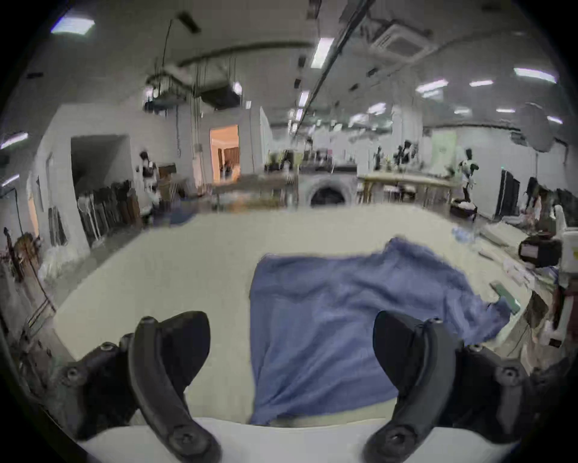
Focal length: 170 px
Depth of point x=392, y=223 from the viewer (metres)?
Approx. 0.832m.
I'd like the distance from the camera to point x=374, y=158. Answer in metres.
Approx. 6.089m.
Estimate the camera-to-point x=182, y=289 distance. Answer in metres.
Approx. 0.411m.
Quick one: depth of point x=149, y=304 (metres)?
Approx. 0.340m.
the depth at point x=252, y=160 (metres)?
Approx. 5.889m.
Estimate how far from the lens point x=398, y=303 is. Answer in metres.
Approx. 0.320m.
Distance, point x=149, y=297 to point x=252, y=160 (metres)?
Approx. 6.287m.
